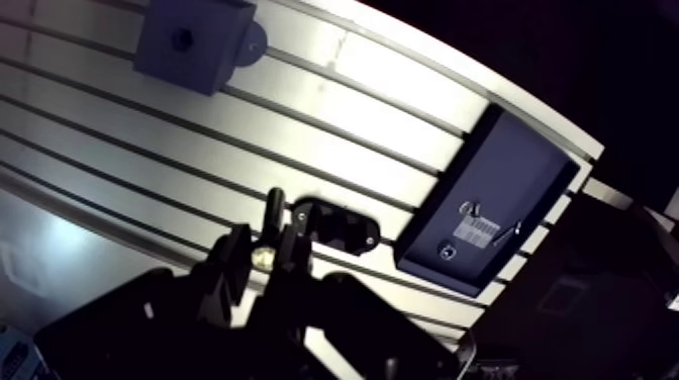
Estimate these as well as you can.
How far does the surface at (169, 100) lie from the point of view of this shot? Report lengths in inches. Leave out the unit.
14.1
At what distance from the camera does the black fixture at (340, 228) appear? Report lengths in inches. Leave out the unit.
16.2
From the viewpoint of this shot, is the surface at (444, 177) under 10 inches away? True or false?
false
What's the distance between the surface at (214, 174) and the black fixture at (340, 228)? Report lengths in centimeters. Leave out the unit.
14.6
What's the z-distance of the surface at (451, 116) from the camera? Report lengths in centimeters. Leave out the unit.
36.9
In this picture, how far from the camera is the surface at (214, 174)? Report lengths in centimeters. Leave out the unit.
40.1
